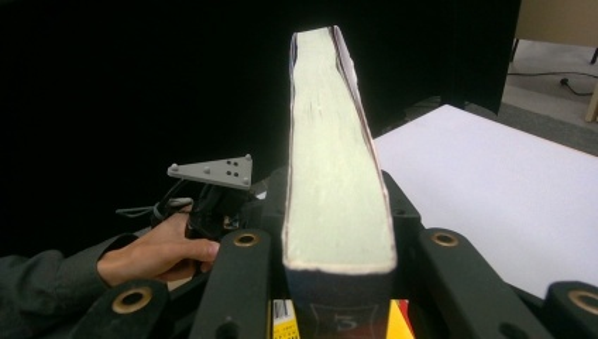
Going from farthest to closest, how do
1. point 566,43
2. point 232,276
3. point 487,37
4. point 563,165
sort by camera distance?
point 566,43 > point 487,37 > point 563,165 > point 232,276

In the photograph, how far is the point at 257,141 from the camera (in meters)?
1.24

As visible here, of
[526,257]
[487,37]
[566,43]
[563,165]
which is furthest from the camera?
[566,43]

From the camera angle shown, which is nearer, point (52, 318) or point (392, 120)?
point (52, 318)

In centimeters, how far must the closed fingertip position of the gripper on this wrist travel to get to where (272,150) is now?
118.3

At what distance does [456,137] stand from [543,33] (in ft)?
4.51

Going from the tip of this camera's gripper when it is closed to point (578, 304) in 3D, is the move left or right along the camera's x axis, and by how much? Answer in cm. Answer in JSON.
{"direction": "right", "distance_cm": 4.1}

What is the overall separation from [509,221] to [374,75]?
1.11 m

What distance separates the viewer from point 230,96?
3.670ft

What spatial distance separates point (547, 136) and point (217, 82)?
1.43 m

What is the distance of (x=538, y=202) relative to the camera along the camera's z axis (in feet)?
1.16

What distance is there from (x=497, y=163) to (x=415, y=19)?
111.0 centimetres

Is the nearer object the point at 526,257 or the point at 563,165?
the point at 526,257

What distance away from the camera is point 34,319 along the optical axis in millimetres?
364

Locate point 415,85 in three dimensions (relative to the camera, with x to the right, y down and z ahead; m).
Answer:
(0.561, -0.405, 1.470)

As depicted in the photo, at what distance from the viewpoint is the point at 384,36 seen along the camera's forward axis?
1.28m

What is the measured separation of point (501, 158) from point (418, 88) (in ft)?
3.80

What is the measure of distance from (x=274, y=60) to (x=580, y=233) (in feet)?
3.33

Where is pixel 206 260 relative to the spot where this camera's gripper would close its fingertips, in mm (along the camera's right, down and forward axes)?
(-100, 84, 192)

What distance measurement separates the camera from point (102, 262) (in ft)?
1.16

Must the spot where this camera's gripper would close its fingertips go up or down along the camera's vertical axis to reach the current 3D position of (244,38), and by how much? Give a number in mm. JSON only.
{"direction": "up", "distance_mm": 457}

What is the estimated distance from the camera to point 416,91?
148.8 cm

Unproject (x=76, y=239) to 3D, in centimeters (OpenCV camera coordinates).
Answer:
(-80.6, 25.3, 110.6)

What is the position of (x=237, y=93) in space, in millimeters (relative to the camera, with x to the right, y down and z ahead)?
(-224, -278, 1125)

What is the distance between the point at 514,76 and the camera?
1847mm

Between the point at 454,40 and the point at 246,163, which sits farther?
the point at 454,40

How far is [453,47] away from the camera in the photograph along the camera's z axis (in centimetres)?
133.7
